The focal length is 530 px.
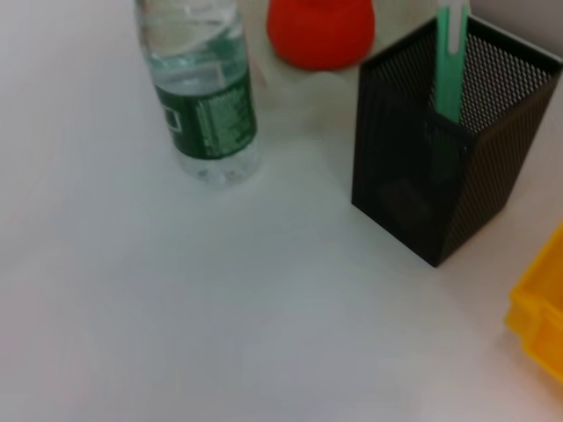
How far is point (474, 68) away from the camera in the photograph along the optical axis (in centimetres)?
29.9

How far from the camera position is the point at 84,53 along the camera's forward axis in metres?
0.474

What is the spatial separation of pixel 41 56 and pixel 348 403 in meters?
0.397

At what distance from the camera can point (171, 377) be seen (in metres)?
0.289

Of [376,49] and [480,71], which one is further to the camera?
[376,49]

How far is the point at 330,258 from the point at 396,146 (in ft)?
0.282

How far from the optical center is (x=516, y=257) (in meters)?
0.322

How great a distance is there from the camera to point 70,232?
13.91 inches

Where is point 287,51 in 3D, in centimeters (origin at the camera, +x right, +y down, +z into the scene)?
(0.0, -12.8, 42.5)

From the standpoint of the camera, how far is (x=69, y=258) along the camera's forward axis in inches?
13.42

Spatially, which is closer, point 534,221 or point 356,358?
point 356,358

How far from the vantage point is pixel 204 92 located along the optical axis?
30.5cm

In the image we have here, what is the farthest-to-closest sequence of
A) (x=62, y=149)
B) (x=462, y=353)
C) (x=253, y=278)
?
(x=62, y=149)
(x=253, y=278)
(x=462, y=353)

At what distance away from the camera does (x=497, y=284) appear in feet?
1.023

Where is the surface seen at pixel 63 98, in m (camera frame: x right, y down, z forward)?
(-0.182, -0.093, 0.438)

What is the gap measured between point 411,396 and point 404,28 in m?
0.306

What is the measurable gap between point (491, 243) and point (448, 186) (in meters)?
0.082

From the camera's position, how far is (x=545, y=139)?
37.9cm

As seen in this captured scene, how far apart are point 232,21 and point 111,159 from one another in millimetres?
157

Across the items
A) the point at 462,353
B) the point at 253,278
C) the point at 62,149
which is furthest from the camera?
the point at 62,149

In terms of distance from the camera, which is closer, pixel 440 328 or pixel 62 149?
pixel 440 328

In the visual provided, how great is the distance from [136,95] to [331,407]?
11.46 inches

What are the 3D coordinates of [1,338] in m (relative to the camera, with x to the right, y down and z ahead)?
(-0.165, 0.072, 0.310)
